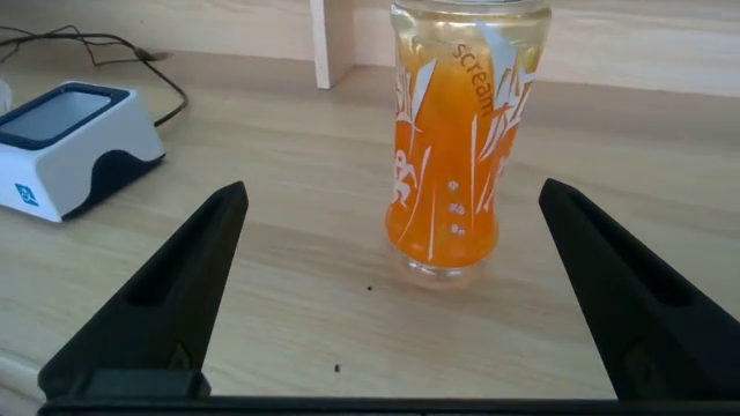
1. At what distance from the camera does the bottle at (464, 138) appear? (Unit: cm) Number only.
17.2
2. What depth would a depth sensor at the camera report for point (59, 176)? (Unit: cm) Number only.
28.0
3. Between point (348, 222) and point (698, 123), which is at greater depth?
point (698, 123)
